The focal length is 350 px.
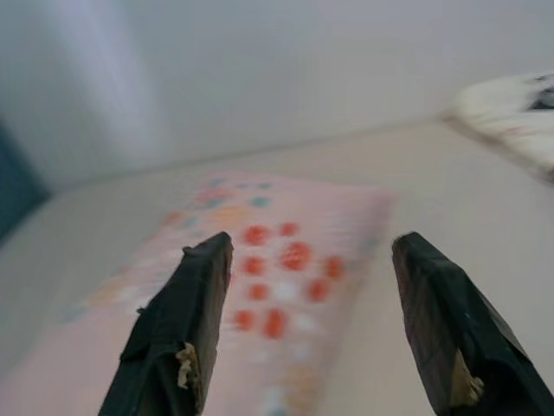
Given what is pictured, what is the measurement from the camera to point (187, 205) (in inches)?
22.00

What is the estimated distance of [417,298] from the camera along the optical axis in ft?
0.291

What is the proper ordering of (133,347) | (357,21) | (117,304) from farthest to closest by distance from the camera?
(357,21), (117,304), (133,347)

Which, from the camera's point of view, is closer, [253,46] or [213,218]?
[213,218]

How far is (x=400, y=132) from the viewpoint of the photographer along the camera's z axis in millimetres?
923

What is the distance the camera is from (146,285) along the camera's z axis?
0.413 metres

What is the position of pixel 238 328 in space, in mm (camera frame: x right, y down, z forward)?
(-38, 122, 350)

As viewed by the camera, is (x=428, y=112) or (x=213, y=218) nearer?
(x=213, y=218)

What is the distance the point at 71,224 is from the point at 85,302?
551mm

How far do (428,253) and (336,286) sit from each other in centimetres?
35.0

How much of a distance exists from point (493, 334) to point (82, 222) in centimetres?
98.5

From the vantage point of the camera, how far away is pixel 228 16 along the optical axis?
2.756ft

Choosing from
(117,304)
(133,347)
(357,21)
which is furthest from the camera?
(357,21)

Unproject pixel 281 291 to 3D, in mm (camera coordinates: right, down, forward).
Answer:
(6, 95, 391)

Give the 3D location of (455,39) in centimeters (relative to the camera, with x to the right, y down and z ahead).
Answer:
(44.3, -41.2, 86.5)

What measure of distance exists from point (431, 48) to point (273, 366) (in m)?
0.860

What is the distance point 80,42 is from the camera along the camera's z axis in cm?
87.8

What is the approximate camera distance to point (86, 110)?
3.172 feet

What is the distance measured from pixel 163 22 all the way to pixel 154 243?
0.621m

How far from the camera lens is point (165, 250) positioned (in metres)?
0.465

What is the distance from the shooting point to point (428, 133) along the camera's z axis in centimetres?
88.6

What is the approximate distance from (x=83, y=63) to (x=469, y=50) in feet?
3.234

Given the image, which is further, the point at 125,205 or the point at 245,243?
the point at 125,205
